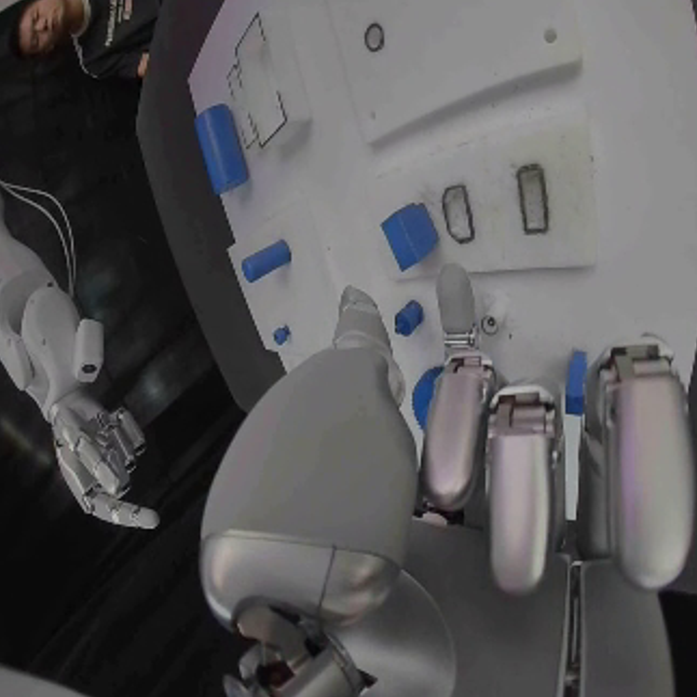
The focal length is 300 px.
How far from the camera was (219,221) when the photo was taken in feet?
1.050

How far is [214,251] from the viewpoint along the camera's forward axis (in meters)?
0.360

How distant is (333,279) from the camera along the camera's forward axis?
0.219m

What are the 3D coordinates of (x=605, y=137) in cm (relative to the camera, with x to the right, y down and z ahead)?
(9.5, -6.9, 7.3)

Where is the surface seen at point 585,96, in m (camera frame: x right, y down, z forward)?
(0.086, -0.081, 0.072)

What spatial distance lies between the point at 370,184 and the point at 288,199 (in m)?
0.090

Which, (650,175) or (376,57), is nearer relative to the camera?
(650,175)

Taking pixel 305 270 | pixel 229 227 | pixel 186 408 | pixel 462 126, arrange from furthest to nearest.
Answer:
pixel 186 408 > pixel 229 227 > pixel 305 270 > pixel 462 126

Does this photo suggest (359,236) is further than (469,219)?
Yes

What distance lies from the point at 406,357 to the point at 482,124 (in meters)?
0.130

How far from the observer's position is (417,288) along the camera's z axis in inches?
6.73

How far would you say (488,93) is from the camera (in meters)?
0.100

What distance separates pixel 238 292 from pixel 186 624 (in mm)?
695

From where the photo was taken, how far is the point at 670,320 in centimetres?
7.5

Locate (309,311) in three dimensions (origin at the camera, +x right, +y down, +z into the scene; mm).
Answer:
(-32, -24, 242)

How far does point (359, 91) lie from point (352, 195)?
0.170 ft

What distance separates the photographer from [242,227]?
0.281m

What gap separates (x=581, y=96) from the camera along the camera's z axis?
0.239ft

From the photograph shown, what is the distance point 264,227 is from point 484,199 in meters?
0.182

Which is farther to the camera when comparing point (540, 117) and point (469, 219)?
point (469, 219)

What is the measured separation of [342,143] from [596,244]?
146 millimetres

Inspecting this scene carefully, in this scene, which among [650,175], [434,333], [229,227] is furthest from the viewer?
[229,227]

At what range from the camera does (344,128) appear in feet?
0.522
